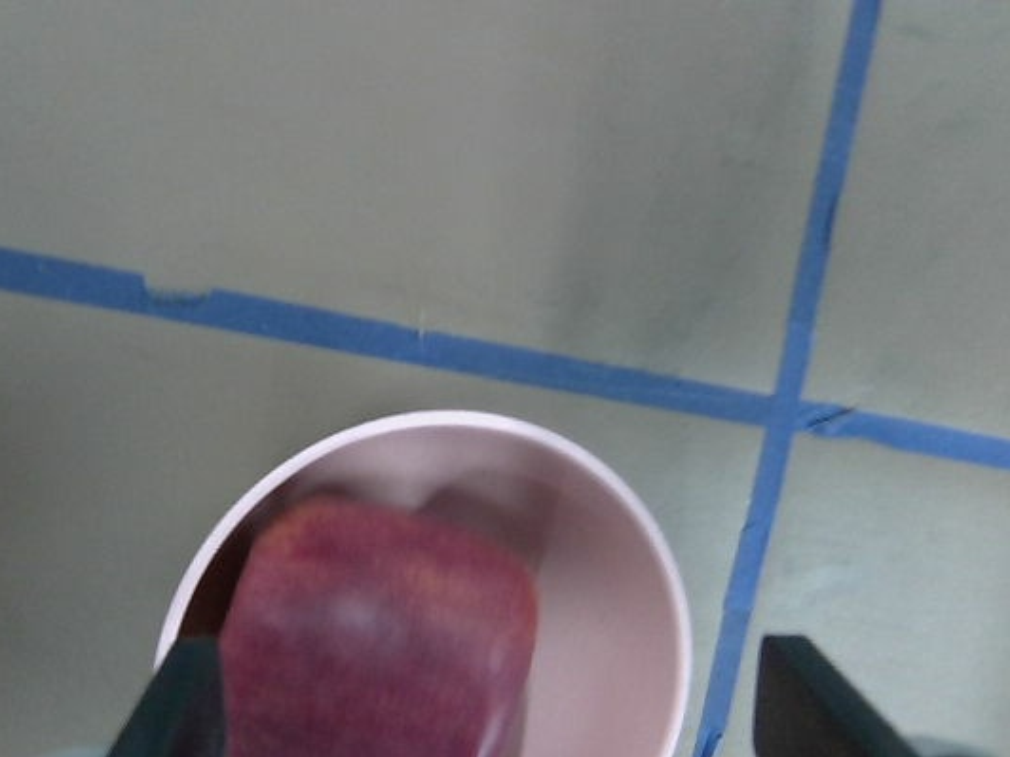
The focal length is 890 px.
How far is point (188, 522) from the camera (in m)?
0.230
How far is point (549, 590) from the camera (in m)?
0.244
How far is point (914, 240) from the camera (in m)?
0.277
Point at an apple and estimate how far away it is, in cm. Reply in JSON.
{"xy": [378, 634], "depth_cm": 19.1}
